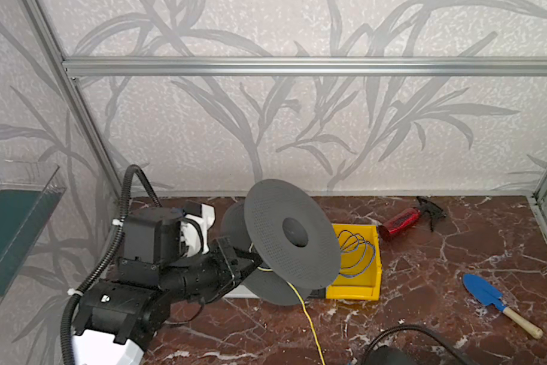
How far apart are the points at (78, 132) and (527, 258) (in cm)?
115.0
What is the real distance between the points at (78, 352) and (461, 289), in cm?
83.7
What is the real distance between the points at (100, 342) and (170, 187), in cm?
86.6
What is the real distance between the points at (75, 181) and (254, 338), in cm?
57.7
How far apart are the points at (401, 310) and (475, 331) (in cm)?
16.7
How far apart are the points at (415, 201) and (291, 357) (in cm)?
55.8
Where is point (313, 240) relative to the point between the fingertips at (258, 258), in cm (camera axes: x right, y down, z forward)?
8.8, -2.9, 2.2
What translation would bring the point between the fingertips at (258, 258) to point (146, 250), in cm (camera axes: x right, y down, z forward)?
-10.6, -2.1, -19.2
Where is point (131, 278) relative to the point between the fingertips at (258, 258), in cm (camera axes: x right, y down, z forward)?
-13.0, 1.4, -17.9
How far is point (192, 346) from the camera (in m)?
0.95
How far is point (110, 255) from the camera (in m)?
0.52
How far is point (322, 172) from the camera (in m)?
1.23
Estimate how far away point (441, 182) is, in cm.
126.2
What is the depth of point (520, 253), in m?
1.11
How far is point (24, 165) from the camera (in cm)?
87.2
